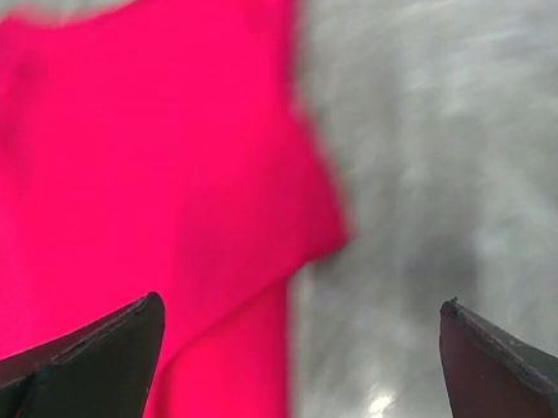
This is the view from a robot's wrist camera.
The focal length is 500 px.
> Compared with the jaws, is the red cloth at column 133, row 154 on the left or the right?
left
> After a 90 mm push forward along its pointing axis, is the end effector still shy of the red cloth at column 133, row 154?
yes
